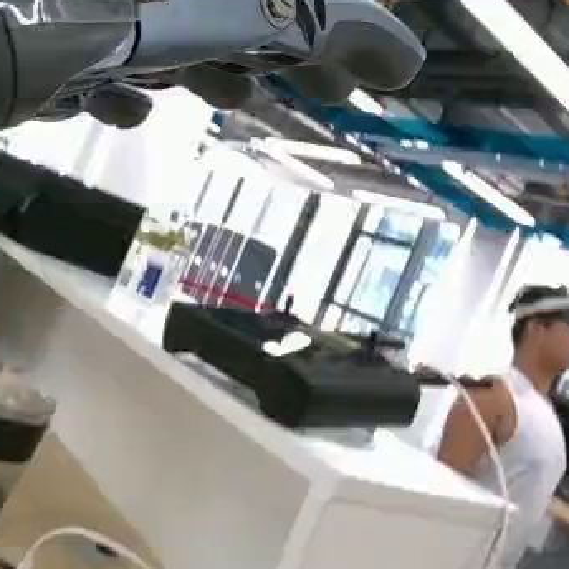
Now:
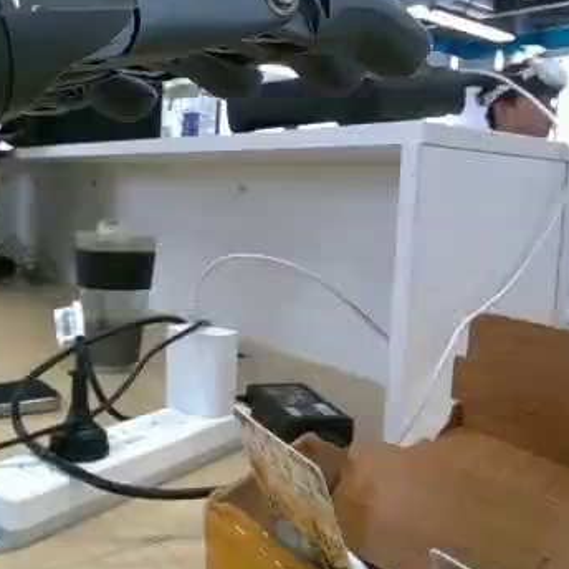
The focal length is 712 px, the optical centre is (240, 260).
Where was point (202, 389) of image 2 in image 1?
out of view
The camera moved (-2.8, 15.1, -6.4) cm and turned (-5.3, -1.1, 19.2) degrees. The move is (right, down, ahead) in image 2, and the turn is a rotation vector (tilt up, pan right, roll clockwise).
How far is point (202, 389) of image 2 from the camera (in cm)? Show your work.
Match in image 1: out of view, so can't triangulate
Estimated depth ≈ 51.2 cm
